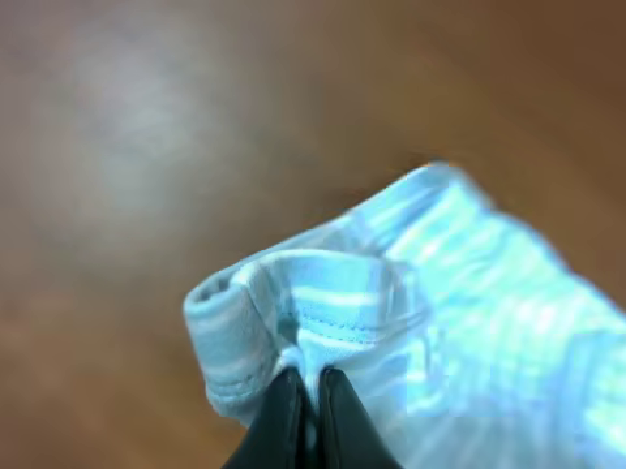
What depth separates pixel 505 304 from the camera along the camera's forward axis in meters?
0.20

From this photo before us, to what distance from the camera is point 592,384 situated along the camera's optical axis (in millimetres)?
192

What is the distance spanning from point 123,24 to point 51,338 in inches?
5.99

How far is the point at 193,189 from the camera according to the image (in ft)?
0.65

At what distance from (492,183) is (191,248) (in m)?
0.15

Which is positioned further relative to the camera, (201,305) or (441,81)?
(441,81)

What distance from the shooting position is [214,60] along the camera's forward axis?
20.7cm

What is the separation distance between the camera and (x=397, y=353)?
18.6 centimetres

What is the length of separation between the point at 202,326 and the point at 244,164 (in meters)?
0.08

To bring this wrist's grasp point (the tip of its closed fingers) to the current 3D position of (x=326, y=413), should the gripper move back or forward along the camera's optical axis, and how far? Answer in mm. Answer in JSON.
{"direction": "back", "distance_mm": 24}

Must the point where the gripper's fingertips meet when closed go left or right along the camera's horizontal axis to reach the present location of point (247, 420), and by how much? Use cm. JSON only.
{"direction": "left", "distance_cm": 2.9}

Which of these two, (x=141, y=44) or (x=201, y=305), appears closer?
(x=201, y=305)

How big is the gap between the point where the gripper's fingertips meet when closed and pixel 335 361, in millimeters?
88

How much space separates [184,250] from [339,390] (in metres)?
0.13

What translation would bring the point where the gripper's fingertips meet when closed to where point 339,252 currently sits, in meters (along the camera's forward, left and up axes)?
(0.094, -0.011, 0.027)

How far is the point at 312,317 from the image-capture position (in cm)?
18.4

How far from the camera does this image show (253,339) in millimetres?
178

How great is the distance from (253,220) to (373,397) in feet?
0.31

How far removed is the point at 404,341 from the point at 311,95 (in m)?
0.12

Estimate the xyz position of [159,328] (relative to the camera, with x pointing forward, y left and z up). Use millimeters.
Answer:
(186, 67, -41)

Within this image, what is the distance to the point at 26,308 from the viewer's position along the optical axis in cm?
18.5

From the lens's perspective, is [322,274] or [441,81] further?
[441,81]

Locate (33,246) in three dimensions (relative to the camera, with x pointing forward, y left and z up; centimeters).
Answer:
(18.9, 12.5, -0.6)

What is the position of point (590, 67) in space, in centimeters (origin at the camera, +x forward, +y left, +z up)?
(21.6, -14.5, 8.8)

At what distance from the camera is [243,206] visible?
19.6 centimetres
